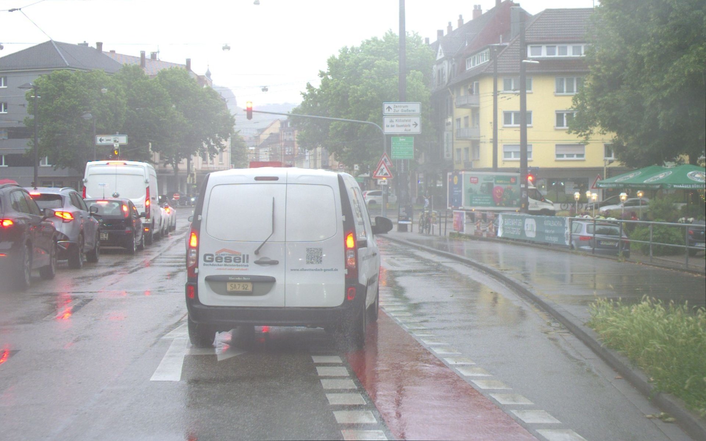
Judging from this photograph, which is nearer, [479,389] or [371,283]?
[479,389]

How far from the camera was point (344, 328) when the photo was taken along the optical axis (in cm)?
1157

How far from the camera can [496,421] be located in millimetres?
8610

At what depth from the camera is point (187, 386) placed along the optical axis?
11.5 meters

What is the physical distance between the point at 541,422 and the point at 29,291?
40.2 feet

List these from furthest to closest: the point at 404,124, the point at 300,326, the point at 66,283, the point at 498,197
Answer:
the point at 498,197, the point at 404,124, the point at 66,283, the point at 300,326

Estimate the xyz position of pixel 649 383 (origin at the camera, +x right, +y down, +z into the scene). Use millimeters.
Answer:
(2389, 1333, 10067)

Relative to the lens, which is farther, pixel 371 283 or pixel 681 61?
pixel 681 61

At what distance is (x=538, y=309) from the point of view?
17213 mm

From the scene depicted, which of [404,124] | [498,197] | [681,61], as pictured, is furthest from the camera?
[498,197]

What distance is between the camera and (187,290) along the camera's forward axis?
1158 centimetres

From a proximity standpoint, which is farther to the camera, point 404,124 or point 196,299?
point 404,124

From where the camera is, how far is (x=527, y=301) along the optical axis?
726 inches

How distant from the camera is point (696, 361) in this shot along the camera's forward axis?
9.28 meters

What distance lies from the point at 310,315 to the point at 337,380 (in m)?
0.82

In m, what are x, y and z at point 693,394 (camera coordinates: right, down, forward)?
(2.44, 1.26, 8.98)

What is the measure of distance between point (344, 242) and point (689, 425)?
405 centimetres

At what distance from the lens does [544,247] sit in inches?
1340

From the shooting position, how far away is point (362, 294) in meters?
11.6

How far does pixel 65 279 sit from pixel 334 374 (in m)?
11.8

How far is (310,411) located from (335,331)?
2.51ft

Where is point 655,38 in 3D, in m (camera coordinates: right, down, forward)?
(8.76, -5.09, 36.23)

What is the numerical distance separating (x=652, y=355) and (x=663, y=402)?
139 centimetres
